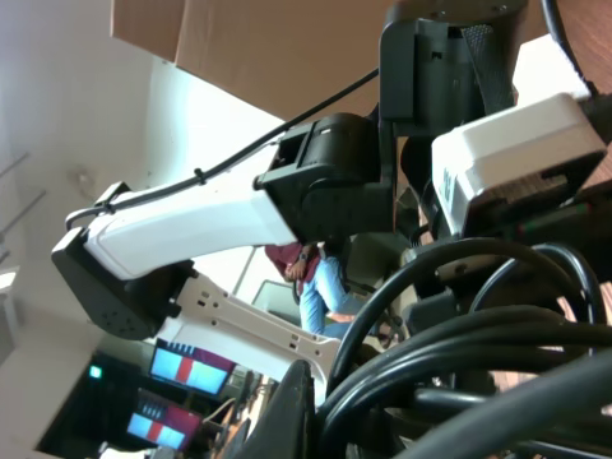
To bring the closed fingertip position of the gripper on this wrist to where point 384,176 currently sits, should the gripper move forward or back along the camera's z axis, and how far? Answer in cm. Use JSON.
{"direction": "forward", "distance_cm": 14.1}

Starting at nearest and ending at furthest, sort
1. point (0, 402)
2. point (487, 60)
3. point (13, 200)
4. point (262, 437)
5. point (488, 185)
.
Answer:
point (262, 437)
point (488, 185)
point (487, 60)
point (13, 200)
point (0, 402)

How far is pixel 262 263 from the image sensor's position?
3.92 m

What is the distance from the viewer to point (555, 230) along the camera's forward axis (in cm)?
16.0

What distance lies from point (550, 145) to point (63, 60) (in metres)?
3.44

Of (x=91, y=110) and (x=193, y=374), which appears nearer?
(x=193, y=374)

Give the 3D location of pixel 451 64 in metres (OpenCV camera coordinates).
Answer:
(0.071, -0.081, 0.197)

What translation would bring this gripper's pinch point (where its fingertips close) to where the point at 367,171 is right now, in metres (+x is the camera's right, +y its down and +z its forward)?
(0.032, -0.068, 0.146)

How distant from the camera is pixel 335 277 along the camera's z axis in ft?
8.80

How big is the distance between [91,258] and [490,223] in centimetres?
30.6

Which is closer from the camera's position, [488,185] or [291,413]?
[291,413]

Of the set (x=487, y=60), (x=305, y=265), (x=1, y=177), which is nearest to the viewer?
(x=487, y=60)

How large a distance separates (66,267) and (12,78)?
3.36 metres

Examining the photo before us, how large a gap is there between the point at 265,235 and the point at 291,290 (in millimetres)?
3294

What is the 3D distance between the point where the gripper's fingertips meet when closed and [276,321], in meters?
0.35

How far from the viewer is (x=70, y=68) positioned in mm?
2912

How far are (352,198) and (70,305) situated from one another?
4.49 m

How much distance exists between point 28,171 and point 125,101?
1.14 meters

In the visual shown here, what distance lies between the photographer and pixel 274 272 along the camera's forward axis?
12.854 feet

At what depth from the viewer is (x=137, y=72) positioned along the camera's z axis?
9.529ft

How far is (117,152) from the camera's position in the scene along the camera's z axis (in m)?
3.28

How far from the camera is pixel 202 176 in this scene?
29.8cm

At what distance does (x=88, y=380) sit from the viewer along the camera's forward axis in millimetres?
4088

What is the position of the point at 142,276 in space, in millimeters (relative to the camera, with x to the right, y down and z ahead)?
(-144, 41, 373)

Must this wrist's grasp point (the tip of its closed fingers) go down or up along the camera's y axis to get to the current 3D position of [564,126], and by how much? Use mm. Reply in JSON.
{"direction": "up", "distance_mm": 67}

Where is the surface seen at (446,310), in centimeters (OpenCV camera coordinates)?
(5.5, 3.2, 15.9)
